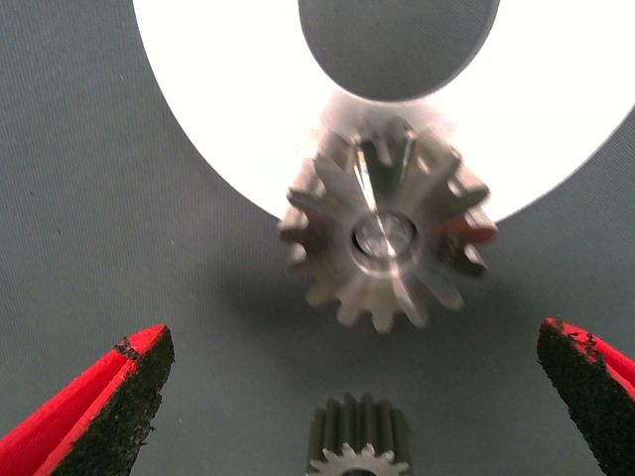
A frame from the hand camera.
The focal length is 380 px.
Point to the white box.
The camera can't see the white box from here.
Give me the depth of the smaller gear located at (359,441). Measure in inches.
6.0 inches
does the larger gear located at (386,244) exceed 7 inches in distance from the camera
Answer yes or no.
no
Who's closer to the camera, the spot at (181,200) or the spot at (400,178)?
the spot at (400,178)
